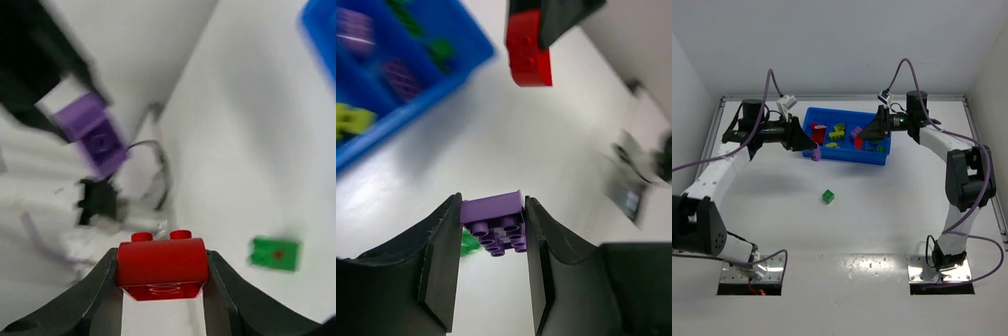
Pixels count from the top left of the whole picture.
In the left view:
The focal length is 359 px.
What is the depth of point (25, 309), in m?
1.565
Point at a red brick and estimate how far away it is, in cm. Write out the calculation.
Position in the image: (162, 261)
Edges: (116, 268), (207, 263)
Size in pixels = √((207 - 116)² + (268 - 263)²) = 91 px
True size ≈ 3.2 cm
Distance from the camera = focal length × true size / size in pixels = 359 × 3.2 / 91 = 12.6 cm
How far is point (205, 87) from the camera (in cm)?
62.3
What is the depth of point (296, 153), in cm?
39.3
